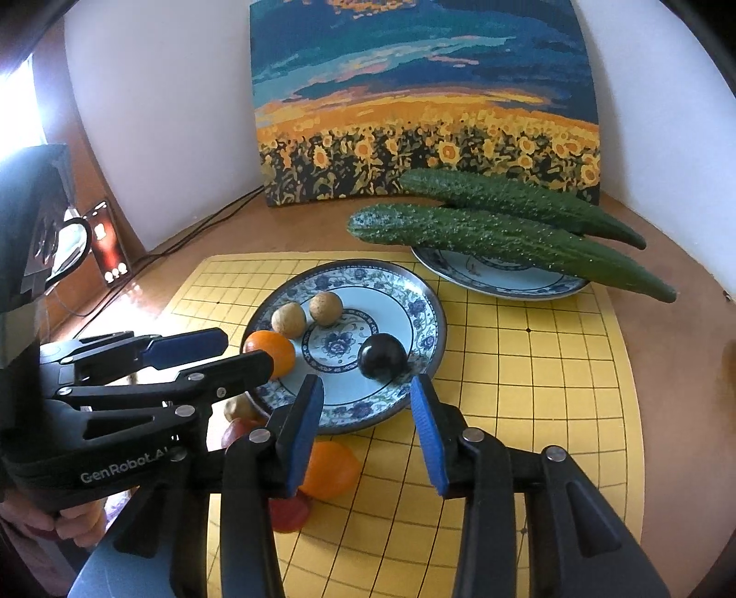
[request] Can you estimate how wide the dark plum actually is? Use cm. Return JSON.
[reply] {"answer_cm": 2.9}
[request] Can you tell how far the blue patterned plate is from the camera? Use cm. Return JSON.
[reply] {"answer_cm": 20.0}
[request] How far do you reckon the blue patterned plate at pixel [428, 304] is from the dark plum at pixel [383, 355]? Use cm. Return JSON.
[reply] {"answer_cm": 6.0}
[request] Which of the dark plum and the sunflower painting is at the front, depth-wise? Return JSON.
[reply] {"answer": "dark plum"}
